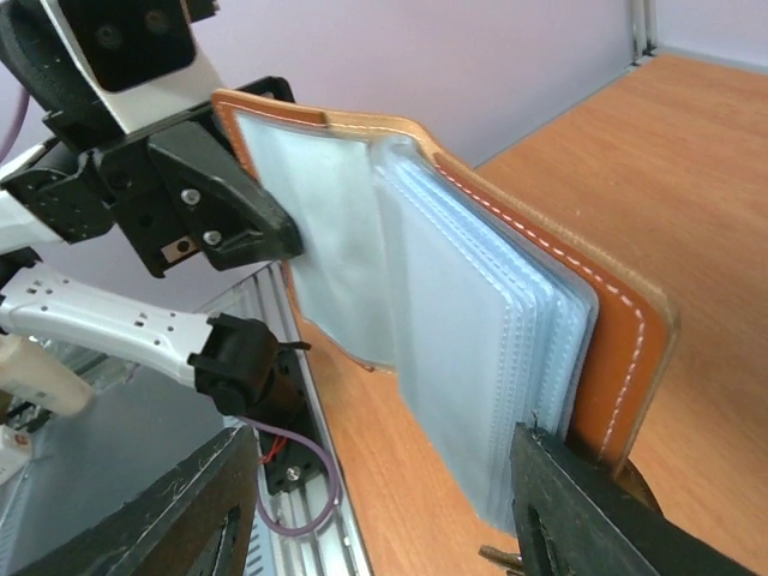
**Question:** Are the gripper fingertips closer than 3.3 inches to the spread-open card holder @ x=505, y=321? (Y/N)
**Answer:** Y

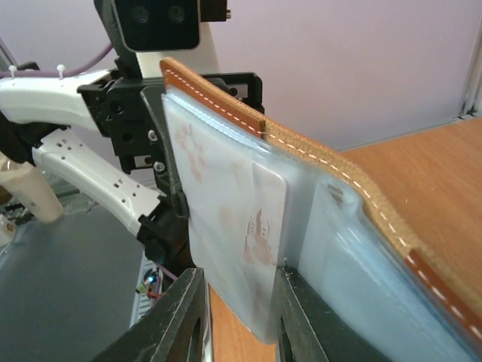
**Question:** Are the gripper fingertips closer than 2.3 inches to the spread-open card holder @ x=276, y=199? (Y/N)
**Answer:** Y

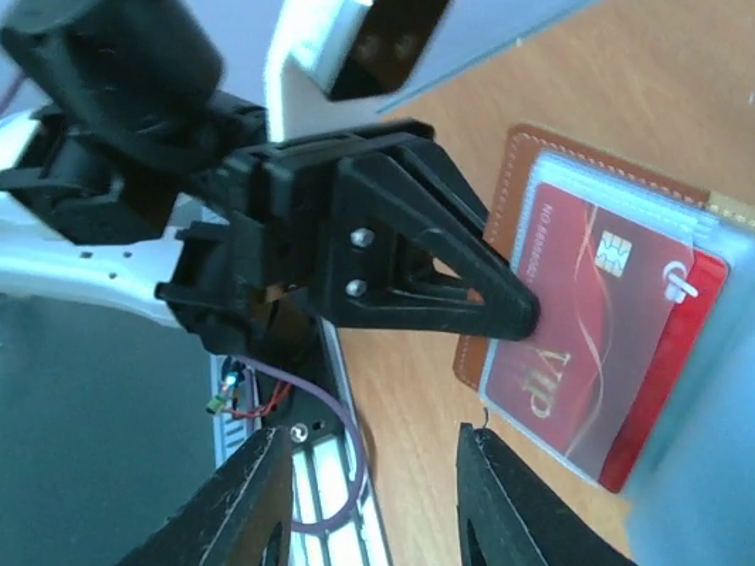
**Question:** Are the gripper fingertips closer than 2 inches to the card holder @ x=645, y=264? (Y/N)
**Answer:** N

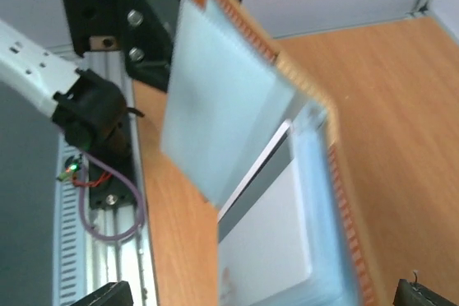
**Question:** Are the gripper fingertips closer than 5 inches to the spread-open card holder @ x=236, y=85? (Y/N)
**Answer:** Y

